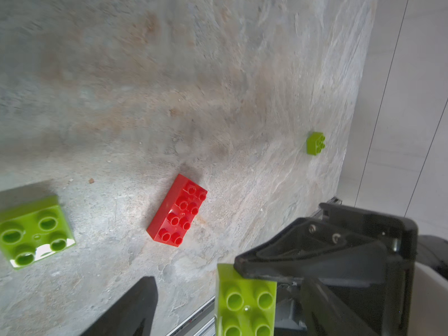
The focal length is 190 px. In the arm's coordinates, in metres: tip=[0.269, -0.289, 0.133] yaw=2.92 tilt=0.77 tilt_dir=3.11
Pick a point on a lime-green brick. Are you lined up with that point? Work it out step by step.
Lime-green brick: pixel (245, 302)
Spot straight below the gripper: (221, 275)
Error right in the picture ≈ 0.006 m
Error up in the picture ≈ -0.014 m
Picture right, in the arm's axes = (cos(yaw), sin(yaw)) = (cos(2.92), sin(2.92)) = (-0.976, 0.220)
Picture up, in the arm's axes = (-sin(yaw), cos(yaw)) = (-0.220, -0.976)
Move = error right · picture right + error up · picture up = 0.006 · (-0.976, 0.220) + (-0.014) · (-0.220, -0.976) = (-0.003, 0.015) m
New position = tip + move = (0.269, -0.289) + (-0.003, 0.015) = (0.266, -0.274) m
Distance to move = √((-0.003)² + 0.015²) = 0.015 m
Lined up (within 0.02 m)? 0.015 < 0.02, so yes
